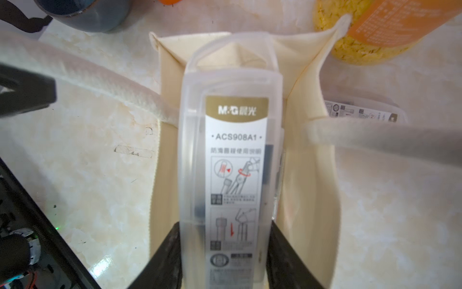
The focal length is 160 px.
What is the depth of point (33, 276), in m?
0.26
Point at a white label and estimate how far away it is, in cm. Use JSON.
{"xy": [234, 141], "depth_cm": 6.9}
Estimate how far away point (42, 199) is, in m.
0.29
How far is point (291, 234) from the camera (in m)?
0.13
